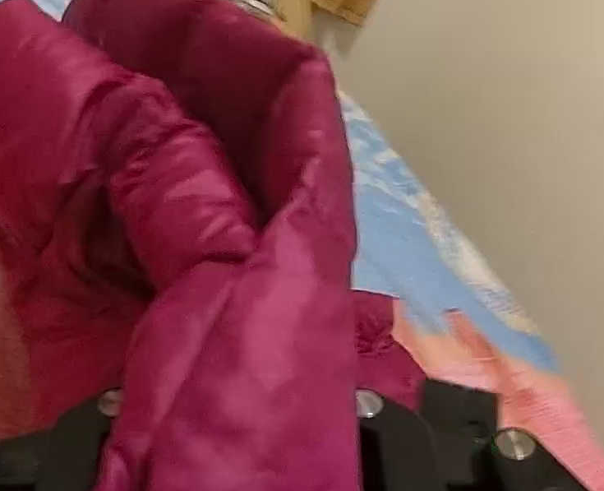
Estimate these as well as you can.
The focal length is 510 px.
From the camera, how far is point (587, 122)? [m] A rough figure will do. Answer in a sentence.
From the viewpoint of this photo, point (587, 122) is 1.4 meters away.
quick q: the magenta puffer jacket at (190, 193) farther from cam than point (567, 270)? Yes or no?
no
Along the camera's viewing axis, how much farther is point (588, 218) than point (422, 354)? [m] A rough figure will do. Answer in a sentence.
Point (588, 218) is farther from the camera than point (422, 354) by 0.9 meters.
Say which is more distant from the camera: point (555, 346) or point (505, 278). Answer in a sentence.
Measured from the camera, the farther of point (555, 346) and point (505, 278) is point (505, 278).
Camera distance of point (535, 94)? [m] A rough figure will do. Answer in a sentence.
Point (535, 94) has a depth from the camera of 1.6 meters.
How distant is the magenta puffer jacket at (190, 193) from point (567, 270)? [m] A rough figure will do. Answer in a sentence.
The distance of point (567, 270) from the magenta puffer jacket at (190, 193) is about 1.6 meters.
